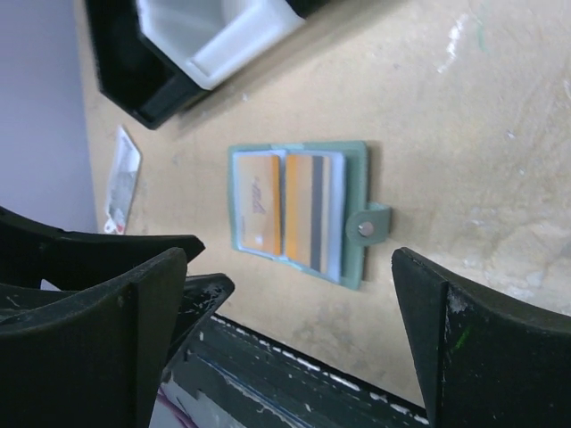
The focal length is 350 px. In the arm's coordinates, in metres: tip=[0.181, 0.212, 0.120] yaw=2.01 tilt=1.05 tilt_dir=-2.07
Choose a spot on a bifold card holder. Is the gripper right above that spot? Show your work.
Bifold card holder: pixel (302, 213)
Where the gripper would land: (412, 228)
Error right in the image: about -0.085 m
Error up in the image: about 0.005 m
Image right, in the arm's axes = (cos(yaw), sin(yaw)) = (cos(2.01), sin(2.01)) = (-0.425, 0.905)
Image up, in the arm's axes = (-sin(yaw), cos(yaw)) = (-0.905, -0.425)
Move = error right * image right + error up * image up = -0.085 * (-0.425, 0.905) + 0.005 * (-0.905, -0.425) = (0.032, -0.079) m
Goal = tip + move = (0.181, 0.212) + (0.032, -0.079) = (0.213, 0.133) m
Length of the move = sqrt(0.032^2 + (-0.079)^2) = 0.085 m
Lined up (within 0.02 m)? 0.085 >= 0.02, so no
